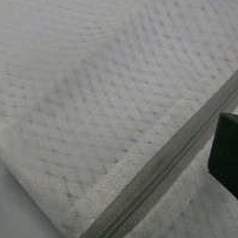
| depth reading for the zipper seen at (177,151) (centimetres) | 12.9 |
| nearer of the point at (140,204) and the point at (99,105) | point at (140,204) |
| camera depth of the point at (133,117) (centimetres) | 13.5 |
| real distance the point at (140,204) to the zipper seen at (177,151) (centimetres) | 4.0 |
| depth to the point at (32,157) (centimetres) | 11.8 |
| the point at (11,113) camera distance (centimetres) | 12.7 |
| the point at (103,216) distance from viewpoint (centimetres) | 9.3 |
